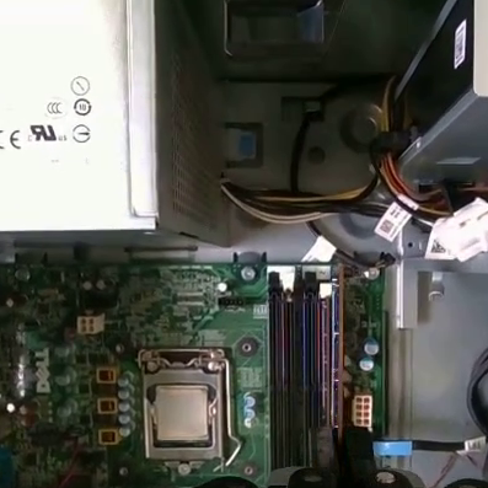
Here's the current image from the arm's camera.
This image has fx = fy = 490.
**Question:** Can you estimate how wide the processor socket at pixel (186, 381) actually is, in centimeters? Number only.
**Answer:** 5.0

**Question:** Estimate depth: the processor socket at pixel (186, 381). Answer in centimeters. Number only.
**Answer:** 28.4

